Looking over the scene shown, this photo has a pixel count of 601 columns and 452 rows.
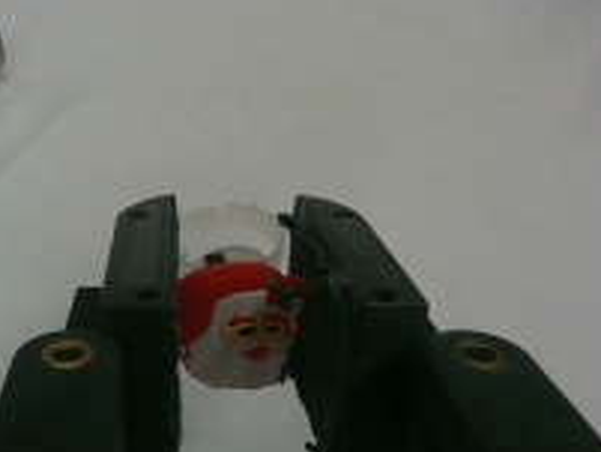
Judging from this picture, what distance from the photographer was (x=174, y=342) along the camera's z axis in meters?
0.07

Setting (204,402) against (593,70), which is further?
(593,70)

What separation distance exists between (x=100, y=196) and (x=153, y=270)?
107 mm

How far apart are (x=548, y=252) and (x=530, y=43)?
83 mm

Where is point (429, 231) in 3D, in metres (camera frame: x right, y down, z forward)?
(0.034, 0.002, 0.192)

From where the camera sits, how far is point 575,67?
0.777 ft

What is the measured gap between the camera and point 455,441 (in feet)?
0.21

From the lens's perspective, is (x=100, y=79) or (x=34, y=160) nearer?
(x=34, y=160)

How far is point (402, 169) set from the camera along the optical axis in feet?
0.66

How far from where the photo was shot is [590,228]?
0.663ft

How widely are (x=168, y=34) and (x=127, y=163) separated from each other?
5.6 centimetres

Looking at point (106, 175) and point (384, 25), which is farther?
point (384, 25)

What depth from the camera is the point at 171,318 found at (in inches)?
2.89

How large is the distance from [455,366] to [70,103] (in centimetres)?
16.0

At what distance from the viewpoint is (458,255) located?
0.621 feet

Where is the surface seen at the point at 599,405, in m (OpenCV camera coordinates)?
(0.071, 0.044, 0.174)

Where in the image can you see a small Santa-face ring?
[243,321]

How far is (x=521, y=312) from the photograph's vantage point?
7.22 inches
